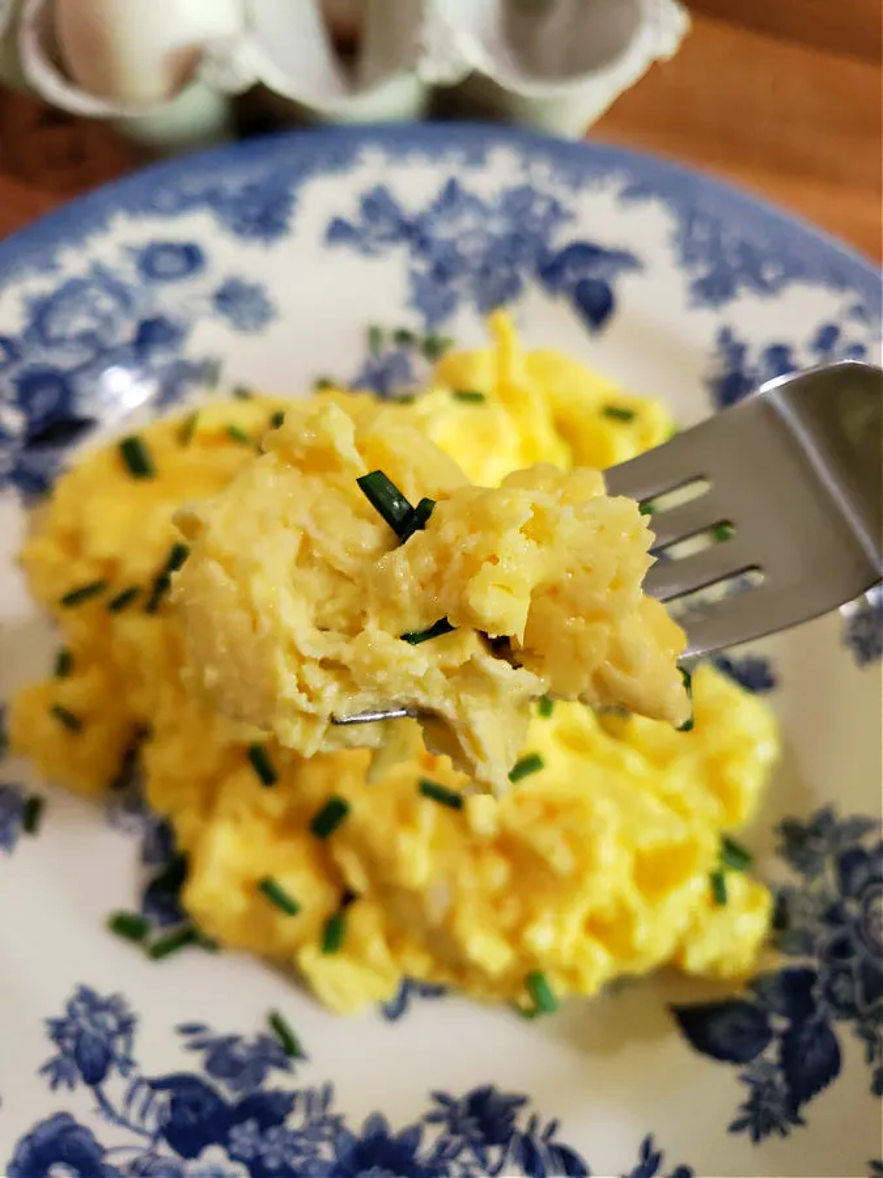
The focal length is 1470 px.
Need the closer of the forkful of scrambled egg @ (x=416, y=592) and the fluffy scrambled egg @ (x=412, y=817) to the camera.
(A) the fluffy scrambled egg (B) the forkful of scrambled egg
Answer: (B)
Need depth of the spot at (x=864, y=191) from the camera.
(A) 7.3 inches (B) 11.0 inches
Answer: (B)
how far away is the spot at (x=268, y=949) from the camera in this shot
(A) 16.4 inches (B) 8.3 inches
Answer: (B)
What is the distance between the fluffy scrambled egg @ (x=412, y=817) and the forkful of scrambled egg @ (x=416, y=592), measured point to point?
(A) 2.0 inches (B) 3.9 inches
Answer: (A)
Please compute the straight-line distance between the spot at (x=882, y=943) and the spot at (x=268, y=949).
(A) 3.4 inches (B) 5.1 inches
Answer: (A)
